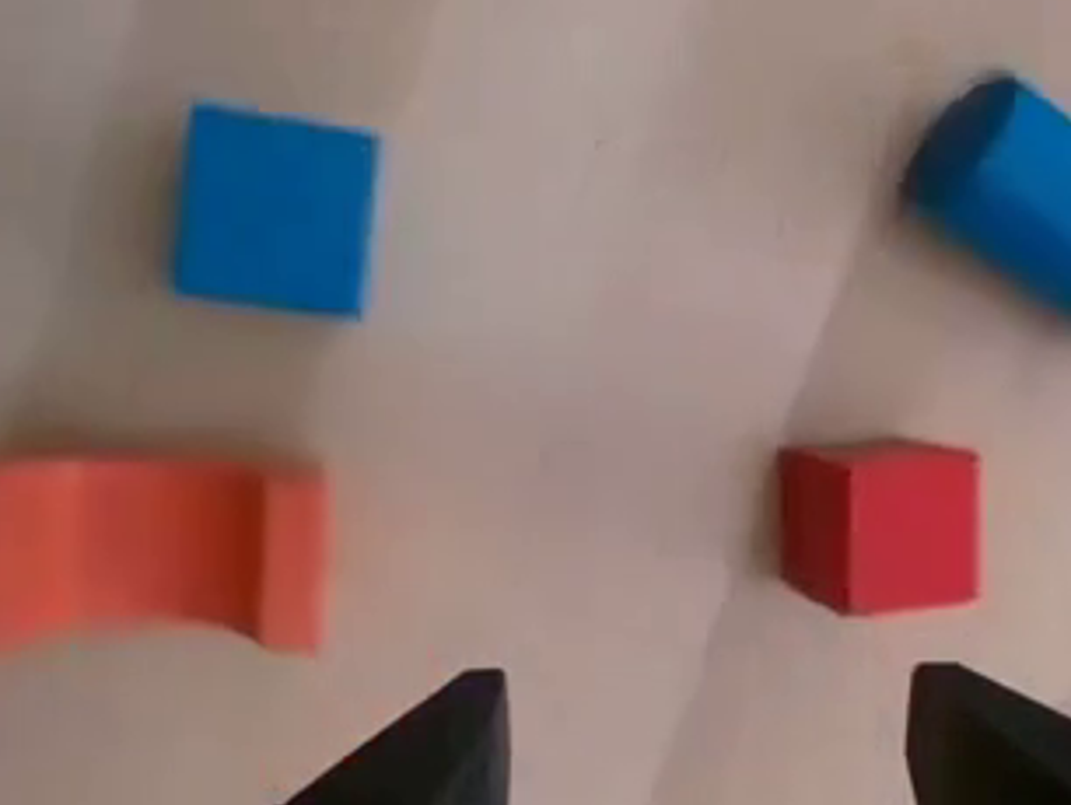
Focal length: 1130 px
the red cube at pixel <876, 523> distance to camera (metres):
0.216
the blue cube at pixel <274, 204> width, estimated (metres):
0.031
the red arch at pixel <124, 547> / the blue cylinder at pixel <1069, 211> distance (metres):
0.186
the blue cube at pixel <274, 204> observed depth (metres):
0.181
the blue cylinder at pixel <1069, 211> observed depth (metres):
0.217
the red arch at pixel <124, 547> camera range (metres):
0.196
